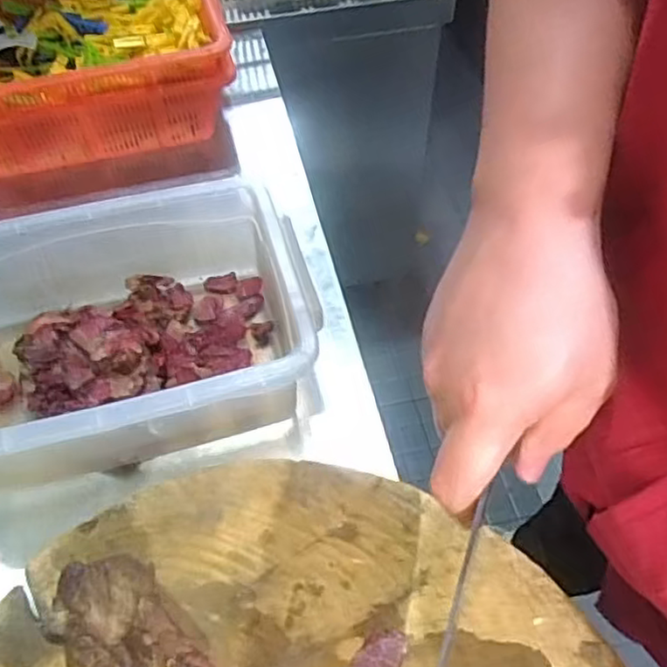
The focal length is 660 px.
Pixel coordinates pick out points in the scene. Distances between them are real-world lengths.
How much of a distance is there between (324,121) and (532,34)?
1381mm

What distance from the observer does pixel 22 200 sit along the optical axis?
0.758 metres

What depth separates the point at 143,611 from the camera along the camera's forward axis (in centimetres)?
37.3

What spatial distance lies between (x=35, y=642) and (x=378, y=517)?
0.215 metres

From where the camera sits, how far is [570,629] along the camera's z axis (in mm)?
392

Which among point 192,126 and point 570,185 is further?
point 192,126

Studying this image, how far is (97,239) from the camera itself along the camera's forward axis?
0.591 m

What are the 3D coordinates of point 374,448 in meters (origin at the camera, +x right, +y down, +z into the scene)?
(0.039, 0.108, 0.643)

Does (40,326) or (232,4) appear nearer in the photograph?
(40,326)

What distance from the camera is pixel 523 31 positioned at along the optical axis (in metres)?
0.297

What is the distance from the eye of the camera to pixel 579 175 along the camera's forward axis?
27.2 centimetres

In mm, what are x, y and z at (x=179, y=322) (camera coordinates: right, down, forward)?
(-142, -11, 607)

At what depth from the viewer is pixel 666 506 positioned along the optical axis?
0.276 metres

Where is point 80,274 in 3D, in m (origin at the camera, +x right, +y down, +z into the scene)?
(-0.241, -0.056, 0.619)

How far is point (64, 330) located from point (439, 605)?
412mm

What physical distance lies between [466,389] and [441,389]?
1.6cm

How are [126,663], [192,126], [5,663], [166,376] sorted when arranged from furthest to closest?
[192,126]
[166,376]
[5,663]
[126,663]

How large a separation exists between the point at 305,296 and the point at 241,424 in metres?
0.118

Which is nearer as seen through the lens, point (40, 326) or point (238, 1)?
point (40, 326)

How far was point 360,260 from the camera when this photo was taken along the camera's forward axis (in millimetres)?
2139

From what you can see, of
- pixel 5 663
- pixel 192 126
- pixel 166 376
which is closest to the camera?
pixel 5 663

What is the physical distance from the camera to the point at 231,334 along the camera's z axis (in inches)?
23.62

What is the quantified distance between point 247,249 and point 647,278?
428 millimetres
